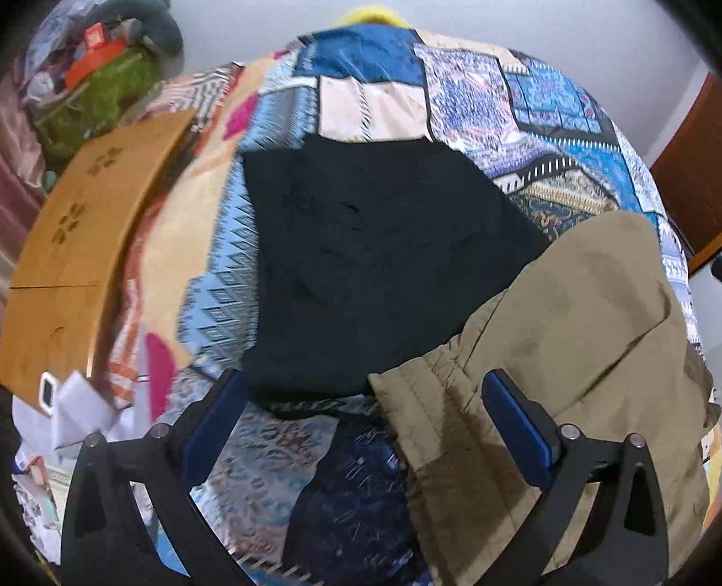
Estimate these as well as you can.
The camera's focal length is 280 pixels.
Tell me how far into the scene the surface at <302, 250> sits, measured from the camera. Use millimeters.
The camera is 217 mm from the surface at <302, 250>.
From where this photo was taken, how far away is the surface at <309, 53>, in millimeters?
333 mm, roughly.
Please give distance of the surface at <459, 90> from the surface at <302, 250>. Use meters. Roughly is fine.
I'd say 0.37 m.
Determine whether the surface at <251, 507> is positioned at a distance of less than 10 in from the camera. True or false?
True
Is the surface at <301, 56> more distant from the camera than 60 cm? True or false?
False
